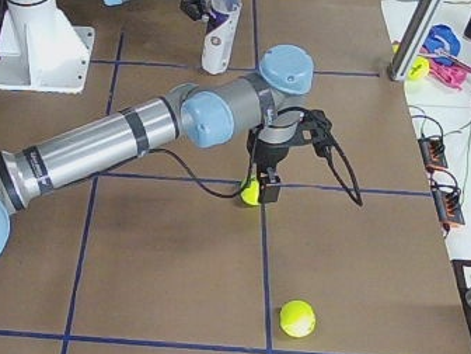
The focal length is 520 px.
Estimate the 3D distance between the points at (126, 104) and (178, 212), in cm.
37.3
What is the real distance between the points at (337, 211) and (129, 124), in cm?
61.2
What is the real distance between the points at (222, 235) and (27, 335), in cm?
45.9
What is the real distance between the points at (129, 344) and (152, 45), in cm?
88.6
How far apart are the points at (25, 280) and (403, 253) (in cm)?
81.5
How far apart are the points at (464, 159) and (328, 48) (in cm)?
48.3
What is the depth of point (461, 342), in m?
1.017
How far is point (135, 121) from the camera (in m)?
0.812
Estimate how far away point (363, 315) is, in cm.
105.0
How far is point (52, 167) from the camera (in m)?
0.780
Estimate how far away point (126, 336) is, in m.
1.023
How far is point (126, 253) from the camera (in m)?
1.126
